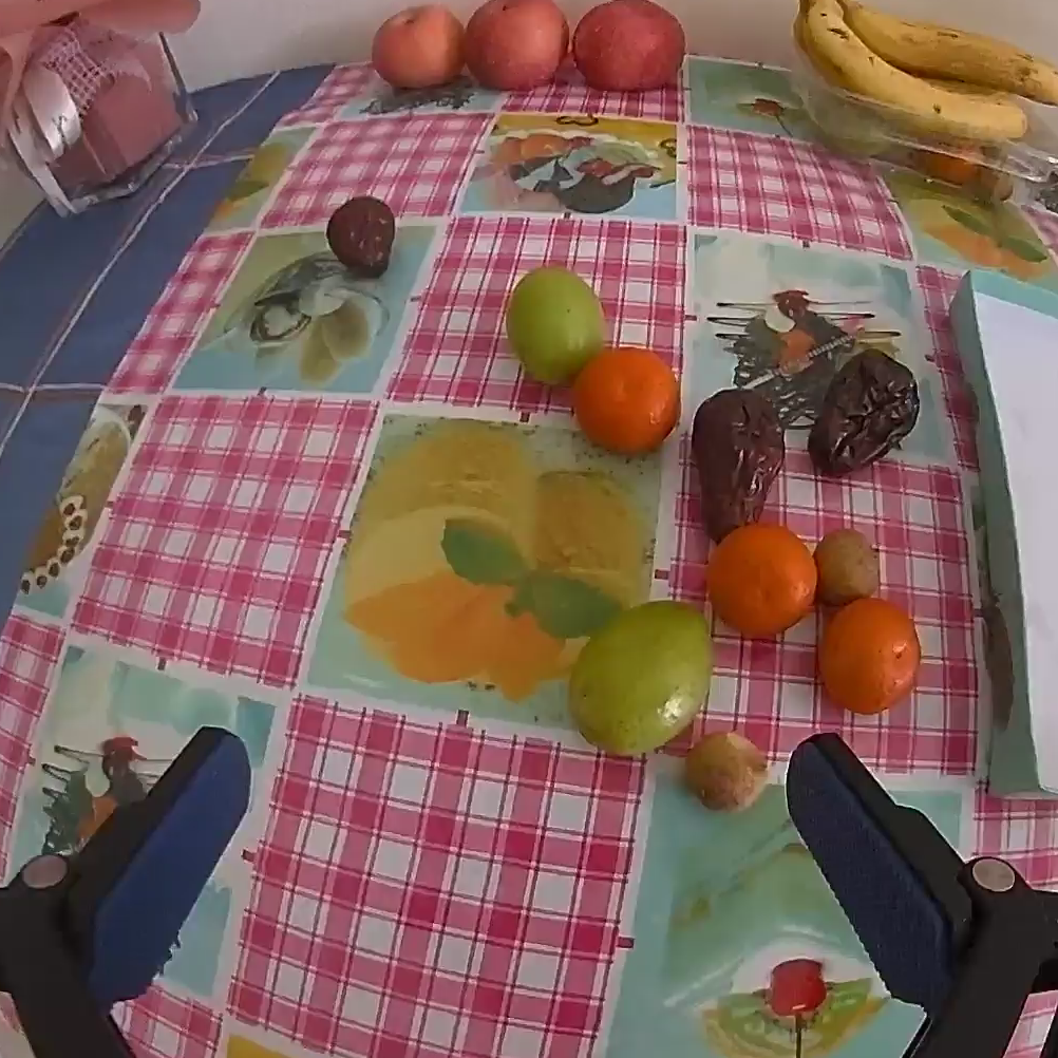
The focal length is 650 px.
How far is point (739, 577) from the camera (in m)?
0.18
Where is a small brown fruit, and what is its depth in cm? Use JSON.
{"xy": [721, 769], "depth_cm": 16.6}
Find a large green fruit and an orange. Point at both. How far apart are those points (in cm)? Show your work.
Large green fruit: at (639, 678), depth ≈ 17.2 cm
Orange: at (868, 645), depth ≈ 16.9 cm
Difference in the image plane ≈ 7.1 cm
Depth difference = 17.2 − 16.9 = 0.3 cm
Distance = √(difference in the image plane² + depth difference²) = √(7.1² + 0.3²) = 7.1 cm
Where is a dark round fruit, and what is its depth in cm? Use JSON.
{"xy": [363, 225], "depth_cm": 27.3}
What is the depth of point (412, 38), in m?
0.34
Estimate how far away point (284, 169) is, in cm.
34.7
